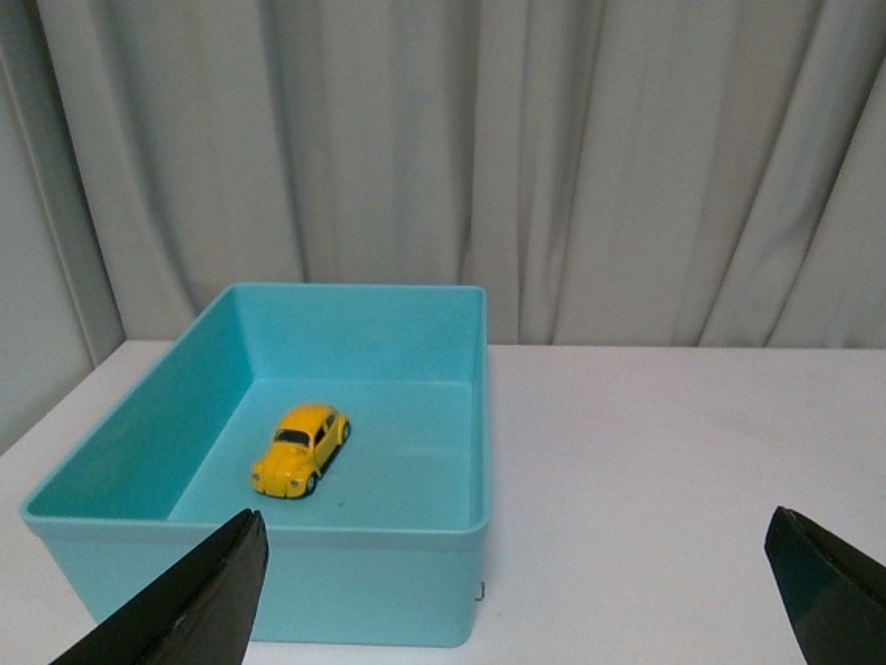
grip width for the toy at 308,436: 48 mm
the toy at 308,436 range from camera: 469 mm
